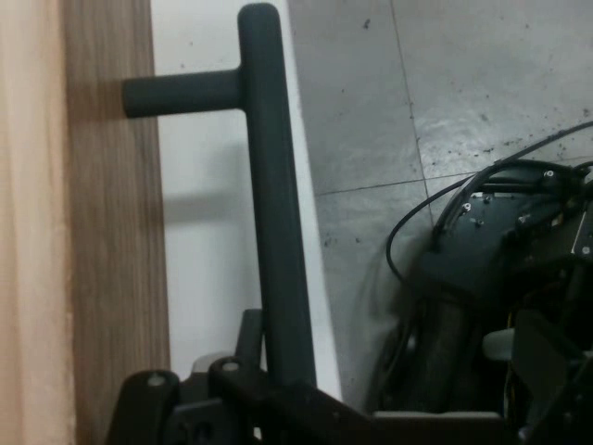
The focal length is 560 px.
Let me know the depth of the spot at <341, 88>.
85.0 centimetres.
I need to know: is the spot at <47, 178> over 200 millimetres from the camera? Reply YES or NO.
NO.
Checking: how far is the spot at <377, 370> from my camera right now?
77.1 centimetres.
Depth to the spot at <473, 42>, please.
86.3 centimetres.
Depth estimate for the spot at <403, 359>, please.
67.2 centimetres.
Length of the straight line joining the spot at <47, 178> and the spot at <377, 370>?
71.4 centimetres.
